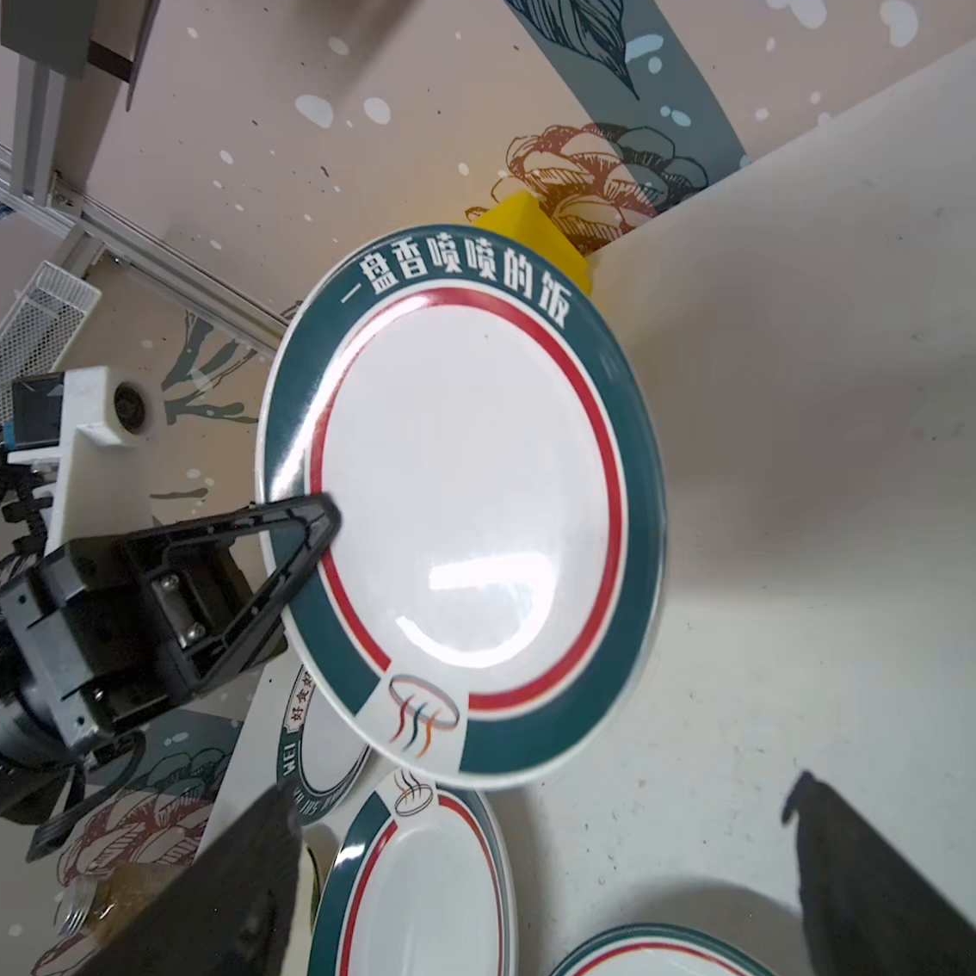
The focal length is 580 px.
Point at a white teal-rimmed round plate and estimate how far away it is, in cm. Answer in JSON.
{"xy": [451, 393], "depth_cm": 20.4}
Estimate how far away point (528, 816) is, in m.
0.340
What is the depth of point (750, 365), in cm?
35.8
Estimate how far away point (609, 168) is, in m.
0.492
